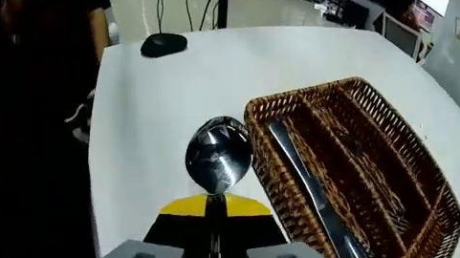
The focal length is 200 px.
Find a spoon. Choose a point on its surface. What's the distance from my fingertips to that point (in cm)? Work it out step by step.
Where the fingertips would meet: at (230, 186), depth ≈ 12.8 cm
Spoon: at (217, 156), depth ≈ 12.1 cm
Ahead = object depth - fingertip depth = 12.1 - 12.8 = -0.7 cm
Right of the fingertips ≈ -0.9 cm
Down from the fingertips ≈ -2.4 cm
Distance = √(ahead² + right² + down²) = √((-0.7)² + (-0.9)² + (-2.4)²) = 2.7 cm
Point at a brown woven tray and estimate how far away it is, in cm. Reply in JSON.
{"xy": [366, 146], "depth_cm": 22.6}
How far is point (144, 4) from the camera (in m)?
3.67
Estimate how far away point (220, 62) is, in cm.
38.7
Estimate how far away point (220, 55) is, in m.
0.41
